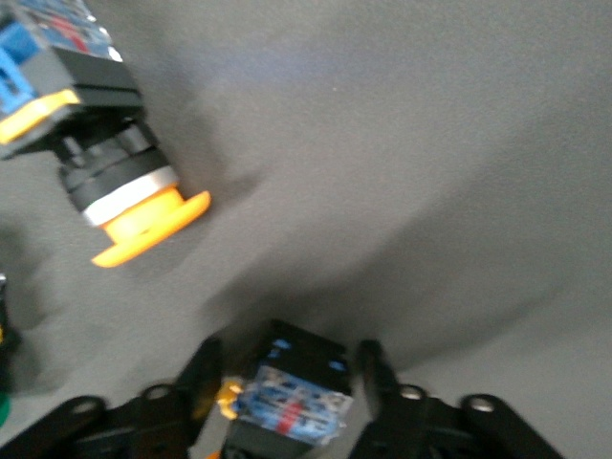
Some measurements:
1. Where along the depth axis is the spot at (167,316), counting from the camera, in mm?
Looks like 148 millimetres.
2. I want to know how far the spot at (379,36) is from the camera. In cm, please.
The camera is 11.5 centimetres from the spot at (379,36).
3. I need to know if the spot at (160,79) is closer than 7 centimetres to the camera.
No
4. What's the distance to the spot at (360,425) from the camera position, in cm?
It's 16.5 centimetres away.
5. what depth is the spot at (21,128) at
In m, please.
About 0.088 metres.
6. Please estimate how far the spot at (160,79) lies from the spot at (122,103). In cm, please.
Straight line: 2.0 centimetres.
